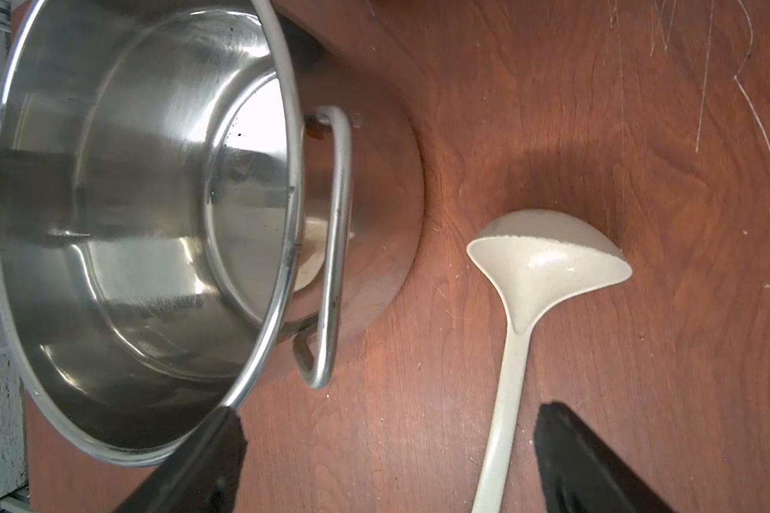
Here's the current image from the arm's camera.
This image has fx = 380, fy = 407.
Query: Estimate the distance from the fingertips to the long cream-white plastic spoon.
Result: 0.154 m.
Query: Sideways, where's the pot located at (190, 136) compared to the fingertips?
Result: Left 0.191 m.
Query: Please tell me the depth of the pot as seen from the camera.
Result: 0.355 m.
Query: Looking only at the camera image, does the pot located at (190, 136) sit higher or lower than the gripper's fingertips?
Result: Higher.
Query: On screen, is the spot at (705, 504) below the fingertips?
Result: Yes.
